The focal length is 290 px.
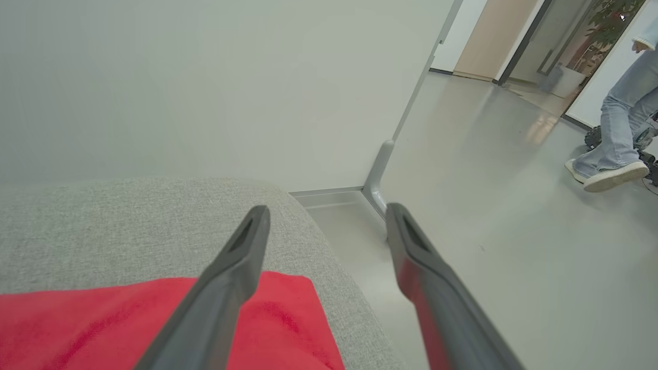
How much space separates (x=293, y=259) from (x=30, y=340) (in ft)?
0.542

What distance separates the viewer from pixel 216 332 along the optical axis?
0.064m

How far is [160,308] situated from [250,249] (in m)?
0.111

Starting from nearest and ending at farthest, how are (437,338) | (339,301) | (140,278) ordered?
1. (437,338)
2. (140,278)
3. (339,301)

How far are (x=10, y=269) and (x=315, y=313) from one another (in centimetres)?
19.3

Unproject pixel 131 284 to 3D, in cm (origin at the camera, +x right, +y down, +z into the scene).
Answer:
(-12.8, 6.4, 18.1)

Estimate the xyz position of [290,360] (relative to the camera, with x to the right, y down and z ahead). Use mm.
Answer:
(-20, 94, 153)

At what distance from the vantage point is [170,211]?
0.247m

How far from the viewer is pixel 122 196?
24.6 centimetres

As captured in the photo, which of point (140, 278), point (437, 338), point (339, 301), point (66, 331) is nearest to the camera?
point (437, 338)

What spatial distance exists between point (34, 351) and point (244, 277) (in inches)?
5.05

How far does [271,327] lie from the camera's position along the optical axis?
168mm

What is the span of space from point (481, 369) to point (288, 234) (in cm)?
22.4

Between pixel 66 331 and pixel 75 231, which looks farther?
pixel 75 231

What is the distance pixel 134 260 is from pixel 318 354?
140 millimetres

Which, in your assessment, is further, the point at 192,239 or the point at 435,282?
the point at 192,239

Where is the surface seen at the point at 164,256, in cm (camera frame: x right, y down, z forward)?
(-11.9, 5.2, 20.7)

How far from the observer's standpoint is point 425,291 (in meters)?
0.076

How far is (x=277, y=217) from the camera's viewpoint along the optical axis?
0.942 ft

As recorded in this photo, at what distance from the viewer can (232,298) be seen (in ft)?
0.241

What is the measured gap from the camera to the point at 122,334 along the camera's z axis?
139 mm

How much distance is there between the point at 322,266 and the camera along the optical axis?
0.249m

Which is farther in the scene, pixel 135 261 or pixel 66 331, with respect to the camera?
pixel 135 261
